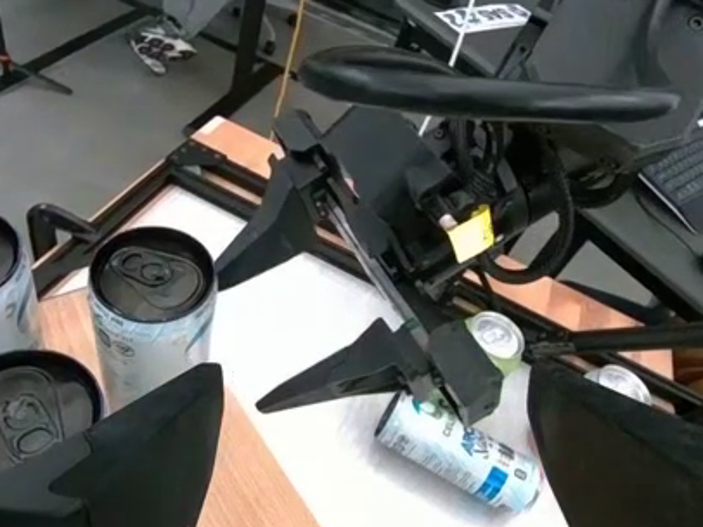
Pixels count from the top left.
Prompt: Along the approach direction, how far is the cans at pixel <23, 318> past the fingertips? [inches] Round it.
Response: 5 inches

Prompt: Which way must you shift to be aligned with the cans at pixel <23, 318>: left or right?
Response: left

